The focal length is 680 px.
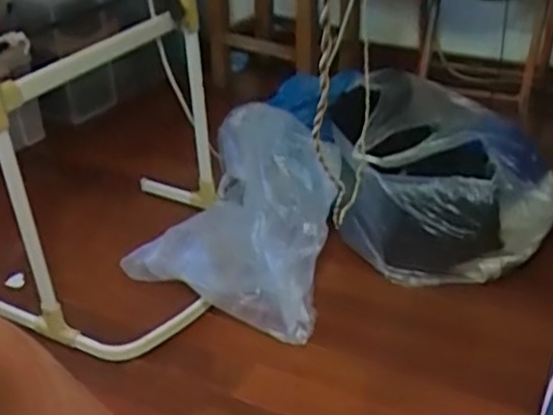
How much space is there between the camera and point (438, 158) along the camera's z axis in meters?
1.061

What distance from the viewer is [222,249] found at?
46.57 inches

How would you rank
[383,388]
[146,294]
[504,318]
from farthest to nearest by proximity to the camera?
[146,294] → [504,318] → [383,388]

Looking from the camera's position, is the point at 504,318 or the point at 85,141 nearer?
the point at 504,318

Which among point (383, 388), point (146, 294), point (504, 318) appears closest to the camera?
point (383, 388)

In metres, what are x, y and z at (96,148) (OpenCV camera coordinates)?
(-0.434, -0.143, 1.634)

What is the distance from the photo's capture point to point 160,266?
44.74 inches

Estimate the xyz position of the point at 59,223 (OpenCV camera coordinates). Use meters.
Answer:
(-0.543, 0.040, 1.702)

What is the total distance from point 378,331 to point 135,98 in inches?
30.21

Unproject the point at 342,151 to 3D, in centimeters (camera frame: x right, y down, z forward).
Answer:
(12.2, -10.5, 125.2)

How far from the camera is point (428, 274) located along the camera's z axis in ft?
3.818

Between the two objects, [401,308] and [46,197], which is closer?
[401,308]

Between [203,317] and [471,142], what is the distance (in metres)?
0.533

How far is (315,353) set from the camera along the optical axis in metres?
1.066

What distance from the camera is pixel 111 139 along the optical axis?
5.262ft

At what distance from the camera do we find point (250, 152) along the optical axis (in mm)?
1166

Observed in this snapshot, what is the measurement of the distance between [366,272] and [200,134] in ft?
1.403

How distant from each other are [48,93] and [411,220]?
102.7 centimetres

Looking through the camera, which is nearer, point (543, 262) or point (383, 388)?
point (383, 388)

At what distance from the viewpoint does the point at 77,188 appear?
167.1cm

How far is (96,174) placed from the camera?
5.368 feet

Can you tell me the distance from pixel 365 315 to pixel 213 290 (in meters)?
0.311

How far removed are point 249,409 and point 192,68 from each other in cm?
69.4
